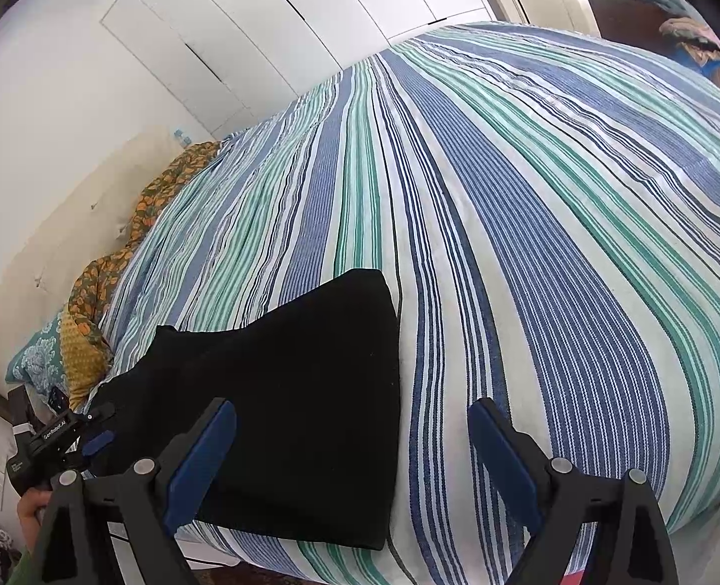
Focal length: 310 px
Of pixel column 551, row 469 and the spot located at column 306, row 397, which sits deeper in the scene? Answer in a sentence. In this photo, of pixel column 551, row 469 and the spot located at column 306, row 397, the more distant one is the spot located at column 306, row 397.
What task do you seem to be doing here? Folding a black garment on a bed
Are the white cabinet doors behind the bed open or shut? The white cabinet doors that you can see are shut.
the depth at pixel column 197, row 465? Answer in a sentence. The camera's distance to pixel column 197, row 465 comes out to 0.073 metres.
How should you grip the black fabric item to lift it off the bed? Pinch an edge of the cloth firmly between your fingers and lift it slowly so it doesn't slip or drag the sheet.
